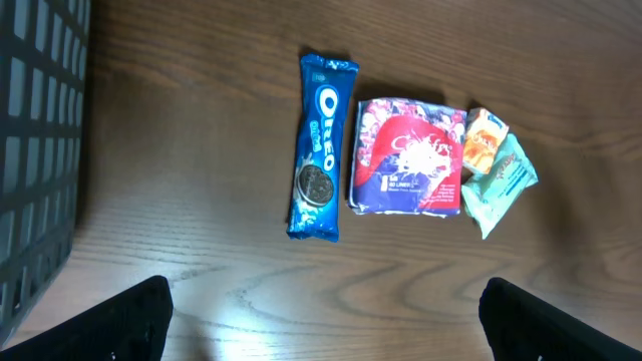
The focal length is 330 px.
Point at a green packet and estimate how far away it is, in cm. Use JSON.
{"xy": [492, 191], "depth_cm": 41.6}
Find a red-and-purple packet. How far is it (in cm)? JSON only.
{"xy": [411, 130], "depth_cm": 34.3}
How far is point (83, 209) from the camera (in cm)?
30.4
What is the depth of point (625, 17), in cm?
51.5
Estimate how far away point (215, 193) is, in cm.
34.2
